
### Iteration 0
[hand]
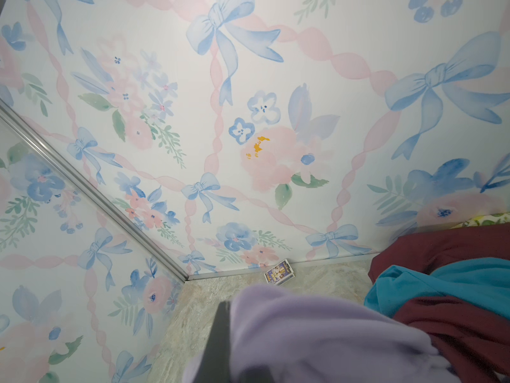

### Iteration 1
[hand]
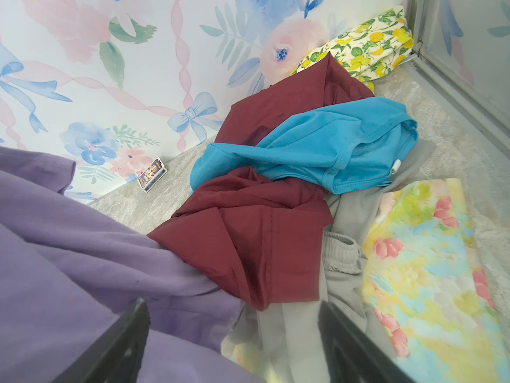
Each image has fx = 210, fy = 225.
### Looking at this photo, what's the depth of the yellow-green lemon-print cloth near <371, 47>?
approximately 423 millimeters

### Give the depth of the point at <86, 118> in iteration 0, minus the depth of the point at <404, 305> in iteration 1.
282 millimeters

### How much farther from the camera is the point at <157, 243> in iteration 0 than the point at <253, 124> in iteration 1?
427 millimeters

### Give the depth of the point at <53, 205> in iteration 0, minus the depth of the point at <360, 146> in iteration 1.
300 millimeters

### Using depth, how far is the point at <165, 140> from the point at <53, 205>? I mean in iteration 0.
approximately 447 millimeters

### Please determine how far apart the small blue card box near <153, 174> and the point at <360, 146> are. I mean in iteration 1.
approximately 520 millimeters

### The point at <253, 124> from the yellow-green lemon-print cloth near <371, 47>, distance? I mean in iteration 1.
approximately 253 millimeters

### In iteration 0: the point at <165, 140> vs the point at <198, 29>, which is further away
the point at <165, 140>

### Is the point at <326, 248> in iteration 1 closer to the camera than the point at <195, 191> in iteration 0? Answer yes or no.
yes

